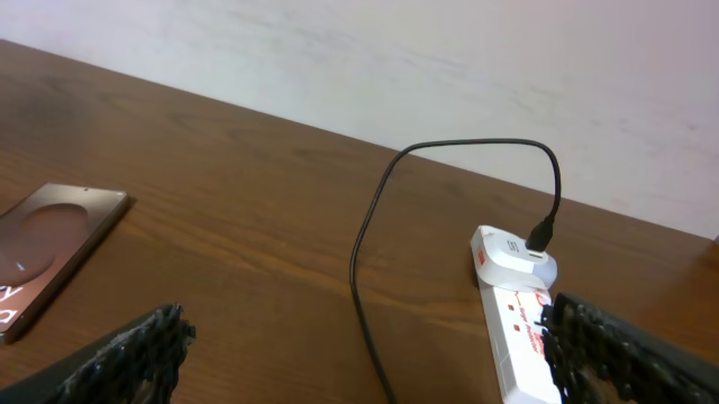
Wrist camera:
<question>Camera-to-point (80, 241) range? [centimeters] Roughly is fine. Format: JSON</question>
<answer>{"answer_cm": 29}</answer>
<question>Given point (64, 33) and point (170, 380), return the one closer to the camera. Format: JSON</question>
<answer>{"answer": "point (170, 380)"}</answer>
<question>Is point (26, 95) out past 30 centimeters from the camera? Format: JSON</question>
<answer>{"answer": true}</answer>
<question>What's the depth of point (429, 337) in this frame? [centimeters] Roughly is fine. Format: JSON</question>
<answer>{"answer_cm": 30}</answer>
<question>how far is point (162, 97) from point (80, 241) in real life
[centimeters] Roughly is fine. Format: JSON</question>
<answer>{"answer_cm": 36}</answer>
